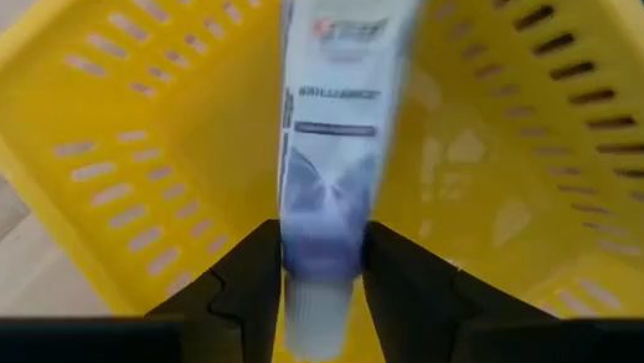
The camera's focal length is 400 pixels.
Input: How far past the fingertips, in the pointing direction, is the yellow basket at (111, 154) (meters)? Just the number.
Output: 0.005
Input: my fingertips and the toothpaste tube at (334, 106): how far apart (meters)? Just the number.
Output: 0.040
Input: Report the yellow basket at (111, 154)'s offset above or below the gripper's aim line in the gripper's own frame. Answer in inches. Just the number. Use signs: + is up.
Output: 0.9
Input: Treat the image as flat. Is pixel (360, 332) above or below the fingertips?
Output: below
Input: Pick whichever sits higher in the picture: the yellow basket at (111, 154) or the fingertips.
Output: the yellow basket at (111, 154)
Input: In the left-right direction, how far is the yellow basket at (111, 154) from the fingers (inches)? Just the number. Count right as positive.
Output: -2.2
